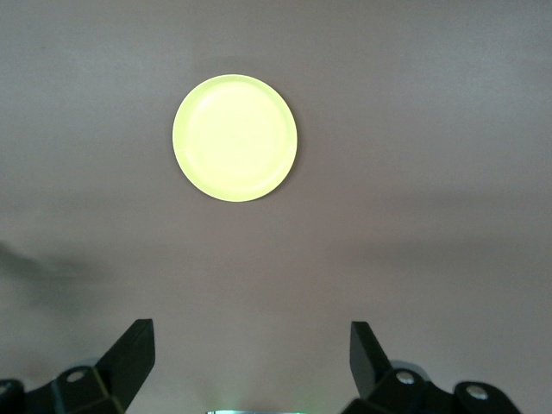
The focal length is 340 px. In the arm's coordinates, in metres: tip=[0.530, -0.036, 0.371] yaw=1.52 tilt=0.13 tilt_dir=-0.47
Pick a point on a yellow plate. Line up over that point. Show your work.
Yellow plate: at (235, 131)
Where the gripper would land: (280, 192)
Error right in the image ≈ -0.068 m
Error up in the image ≈ 0.094 m
Image right, in the arm's axes = (cos(yaw), sin(yaw)) = (cos(1.52), sin(1.52)) = (0.051, 0.999)
Image up, in the arm's axes = (-sin(yaw), cos(yaw)) = (-0.999, 0.051)
Move = error right * image right + error up * image up = -0.068 * (0.051, 0.999) + 0.094 * (-0.999, 0.051) = (-0.097, -0.063) m
Target = tip + move = (0.530, -0.036) + (-0.097, -0.063) = (0.433, -0.099) m
Length of the move = sqrt((-0.097)^2 + (-0.063)^2) = 0.116 m
Lined up before moving (within 0.02 m)? 0.116 >= 0.02, so no
